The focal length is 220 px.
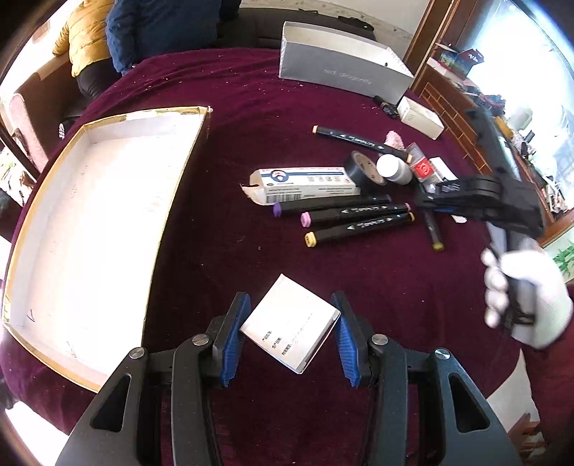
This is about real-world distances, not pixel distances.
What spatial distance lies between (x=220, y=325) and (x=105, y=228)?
0.20 metres

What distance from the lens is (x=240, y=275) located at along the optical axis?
18.8 centimetres

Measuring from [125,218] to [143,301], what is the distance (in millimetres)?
91

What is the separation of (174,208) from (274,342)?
0.14 metres

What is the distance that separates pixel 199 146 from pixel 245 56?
16.26 inches

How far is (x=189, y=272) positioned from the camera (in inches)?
7.10

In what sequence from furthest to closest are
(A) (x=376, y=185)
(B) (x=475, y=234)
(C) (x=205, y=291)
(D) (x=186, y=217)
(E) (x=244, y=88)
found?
(E) (x=244, y=88)
(B) (x=475, y=234)
(A) (x=376, y=185)
(D) (x=186, y=217)
(C) (x=205, y=291)

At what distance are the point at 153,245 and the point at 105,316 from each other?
8.7 cm

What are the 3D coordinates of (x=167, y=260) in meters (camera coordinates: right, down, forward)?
(-0.102, 0.017, 0.169)

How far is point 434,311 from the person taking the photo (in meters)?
0.20

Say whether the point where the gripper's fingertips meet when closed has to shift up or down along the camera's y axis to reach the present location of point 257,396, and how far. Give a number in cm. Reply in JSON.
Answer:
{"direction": "down", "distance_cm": 9.2}

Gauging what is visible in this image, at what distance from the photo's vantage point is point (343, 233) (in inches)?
8.19

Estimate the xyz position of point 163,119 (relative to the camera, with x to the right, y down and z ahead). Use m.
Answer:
(-0.158, -0.154, 0.218)

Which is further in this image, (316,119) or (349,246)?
(316,119)

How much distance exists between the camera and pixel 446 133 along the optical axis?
1.401 feet

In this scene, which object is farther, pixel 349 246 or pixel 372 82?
pixel 372 82

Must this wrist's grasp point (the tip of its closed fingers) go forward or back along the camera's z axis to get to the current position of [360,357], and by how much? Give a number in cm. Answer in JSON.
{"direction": "back", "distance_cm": 6.1}

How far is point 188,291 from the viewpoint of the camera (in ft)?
0.57

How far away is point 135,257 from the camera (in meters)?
0.17

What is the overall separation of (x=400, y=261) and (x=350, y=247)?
0.209 feet

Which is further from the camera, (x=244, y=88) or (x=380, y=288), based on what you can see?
(x=244, y=88)

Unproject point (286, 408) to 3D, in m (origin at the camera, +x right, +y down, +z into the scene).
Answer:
(-0.001, 0.139, 0.143)

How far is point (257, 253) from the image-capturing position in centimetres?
20.0

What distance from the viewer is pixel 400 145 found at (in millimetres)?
277

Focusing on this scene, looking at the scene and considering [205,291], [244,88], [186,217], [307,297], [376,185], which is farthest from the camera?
[244,88]

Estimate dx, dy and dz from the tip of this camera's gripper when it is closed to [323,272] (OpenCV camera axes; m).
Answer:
(0.034, -0.005, 0.072)

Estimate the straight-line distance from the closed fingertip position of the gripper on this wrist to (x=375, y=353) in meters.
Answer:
0.07
